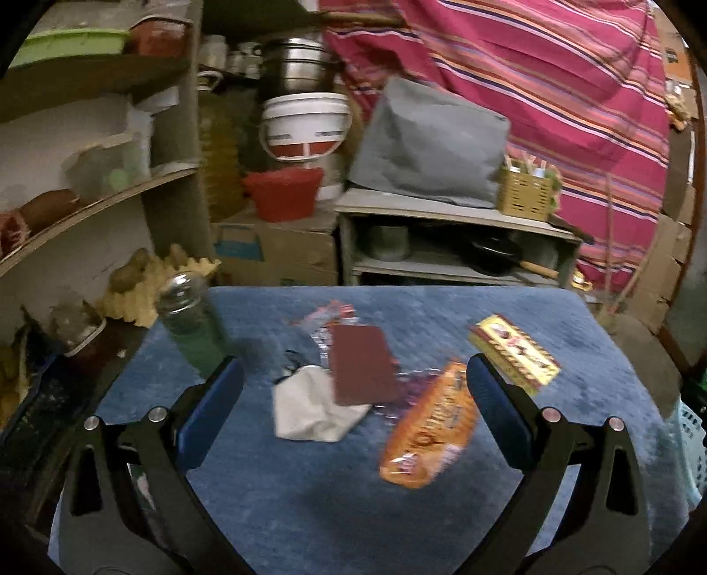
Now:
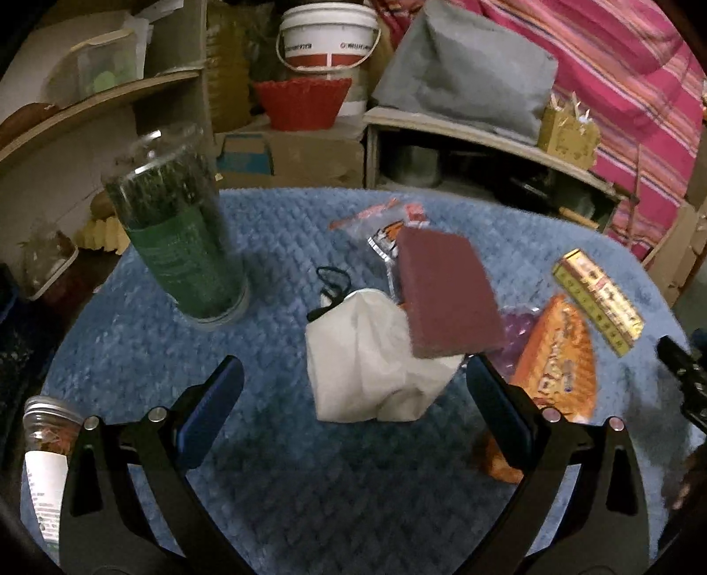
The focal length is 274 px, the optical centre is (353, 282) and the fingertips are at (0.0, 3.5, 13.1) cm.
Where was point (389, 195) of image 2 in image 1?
[341, 291]
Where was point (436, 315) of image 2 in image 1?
[348, 381]
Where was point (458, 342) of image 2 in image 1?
[363, 397]
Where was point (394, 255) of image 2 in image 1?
[328, 343]
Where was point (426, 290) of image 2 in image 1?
[342, 366]
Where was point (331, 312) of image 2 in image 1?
[289, 379]
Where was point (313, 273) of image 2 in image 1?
[283, 353]
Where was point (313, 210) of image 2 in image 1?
[285, 307]
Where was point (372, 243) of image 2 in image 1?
[314, 336]
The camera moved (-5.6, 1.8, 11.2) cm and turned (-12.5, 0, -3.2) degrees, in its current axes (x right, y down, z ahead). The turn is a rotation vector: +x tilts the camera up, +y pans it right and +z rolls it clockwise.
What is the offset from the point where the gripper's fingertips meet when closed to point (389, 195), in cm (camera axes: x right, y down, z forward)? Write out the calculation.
Match in image 1: (341, 291)
Lens distortion: small
Corrected for the turn = (341, 291) rotated by (12.5, 0, 3.2) degrees = (342, 230)
Disparity in x = 342 - 389 = -47 px
Pixels from centre = 342 - 353 = -11 px
Depth = (focal length * move right - pixels from centre * move ahead) / disparity = (274 * (-5.6) - (-11) * 11.2) / (-47) = (-1534.4 - (-123.2)) / (-47) = -1411.2 / (-47) = 30.0 cm
Right of the camera ~ 4.1 cm
Down from the camera ~ -9.8 cm
Offset = (right, down, depth) - fingertips = (4.1, -9.8, 30.0) - (0.0, 3.5, 13.1) = (4.1, -13.3, 16.9) cm
If I closed now, would that point be between the fingertips? no
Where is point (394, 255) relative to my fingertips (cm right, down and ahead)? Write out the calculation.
Match in image 1: (328, 343)
Lens distortion: small
Corrected for the turn = (328, 343) rotated by (12.5, 0, 3.2) degrees = (327, 281)
Disparity in x = 327 - 394 = -67 px
Pixels from centre = 327 - 353 = -26 px
Depth = (focal length * move right - pixels from centre * move ahead) / disparity = (274 * (-5.6) - (-26) * 11.2) / (-67) = (-1534.4 - (-291.2)) / (-67) = -1243.2 / (-67) = 18.6 cm
Right of the camera = (x - centre x) * depth / focal length = (394 - 353) * 18.6 / 274 = 2.8 cm
Down from the camera = (y - centre y) * depth / focal length = (255 - 282) * 18.6 / 274 = -1.8 cm
Offset = (right, down, depth) - fingertips = (2.8, -1.8, 18.6) - (0.0, 3.5, 13.1) = (2.8, -5.3, 5.5) cm
If I closed now, would that point be between the fingertips? no
